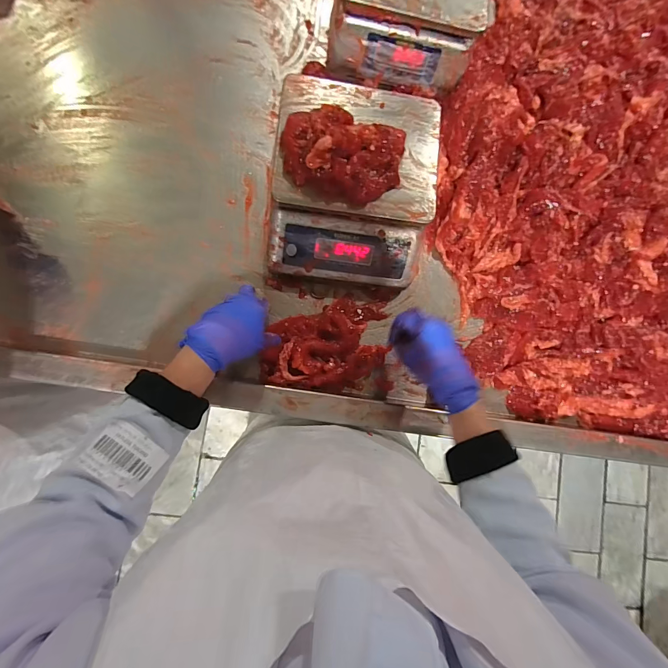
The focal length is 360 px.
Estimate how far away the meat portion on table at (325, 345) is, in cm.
54.4
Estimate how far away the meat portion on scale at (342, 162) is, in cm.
45.2
